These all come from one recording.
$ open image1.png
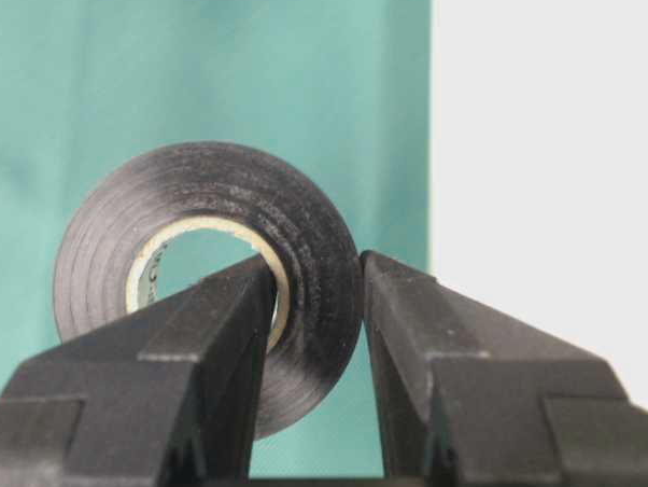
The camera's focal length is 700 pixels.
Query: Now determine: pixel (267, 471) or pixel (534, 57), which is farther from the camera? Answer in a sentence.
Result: Between pixel (267, 471) and pixel (534, 57), the more distant from the lens is pixel (534, 57).
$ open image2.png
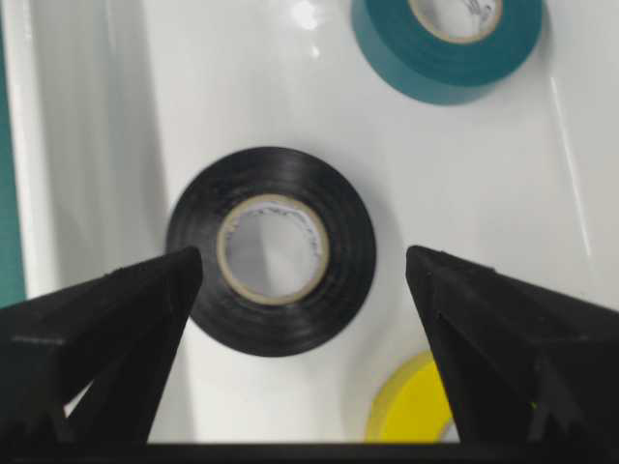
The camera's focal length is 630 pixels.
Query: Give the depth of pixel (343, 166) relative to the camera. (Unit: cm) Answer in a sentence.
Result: Looking through the camera, pixel (343, 166) is about 24.0 centimetres away.
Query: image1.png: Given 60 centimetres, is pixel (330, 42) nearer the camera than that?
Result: Yes
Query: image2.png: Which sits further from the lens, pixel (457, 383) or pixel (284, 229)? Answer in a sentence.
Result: Checking pixel (284, 229) against pixel (457, 383), the farther from the camera turns out to be pixel (284, 229).
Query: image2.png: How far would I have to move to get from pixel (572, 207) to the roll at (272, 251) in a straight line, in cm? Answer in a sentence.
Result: The distance from pixel (572, 207) to the roll at (272, 251) is 12.3 centimetres.
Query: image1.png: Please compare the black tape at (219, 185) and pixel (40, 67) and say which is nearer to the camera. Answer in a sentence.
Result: Depth-wise, of the black tape at (219, 185) and pixel (40, 67), the nearer is the black tape at (219, 185).
